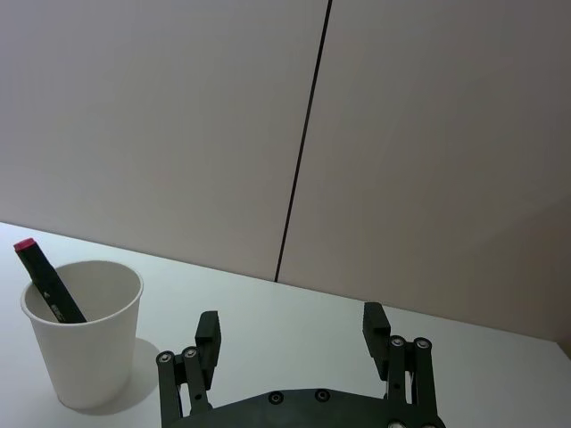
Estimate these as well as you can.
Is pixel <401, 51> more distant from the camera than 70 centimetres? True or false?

False.

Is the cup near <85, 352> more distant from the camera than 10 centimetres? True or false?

True.

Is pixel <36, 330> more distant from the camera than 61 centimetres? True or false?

False.

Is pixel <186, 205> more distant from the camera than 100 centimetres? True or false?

False.

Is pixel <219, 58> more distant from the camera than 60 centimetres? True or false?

False.

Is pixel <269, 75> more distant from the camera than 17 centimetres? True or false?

True.

